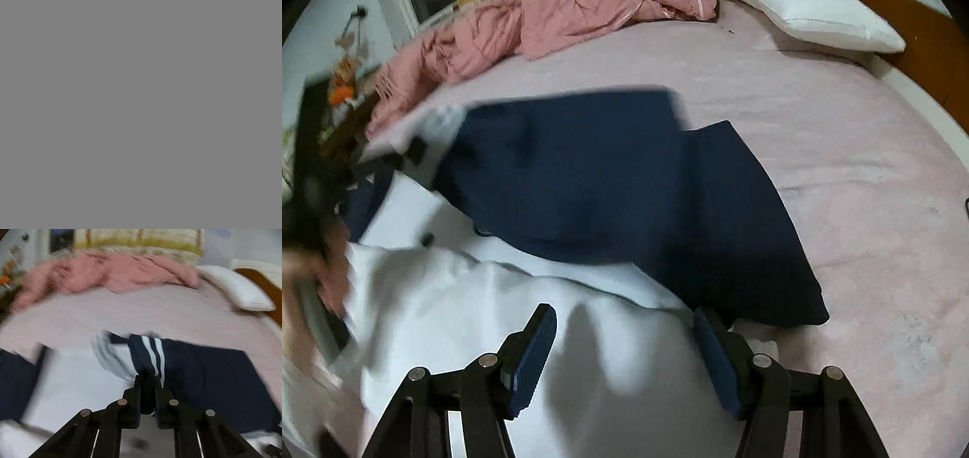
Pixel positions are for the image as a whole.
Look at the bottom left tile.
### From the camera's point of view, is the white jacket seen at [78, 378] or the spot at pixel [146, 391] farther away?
The white jacket seen at [78, 378]

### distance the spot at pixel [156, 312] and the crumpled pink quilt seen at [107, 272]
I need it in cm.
53.9 cm

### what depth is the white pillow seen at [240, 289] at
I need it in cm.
47.0 cm

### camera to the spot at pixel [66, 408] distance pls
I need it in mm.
173 mm

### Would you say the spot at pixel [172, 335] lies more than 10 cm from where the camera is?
Yes

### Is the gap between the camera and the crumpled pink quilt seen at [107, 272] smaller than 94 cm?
Yes

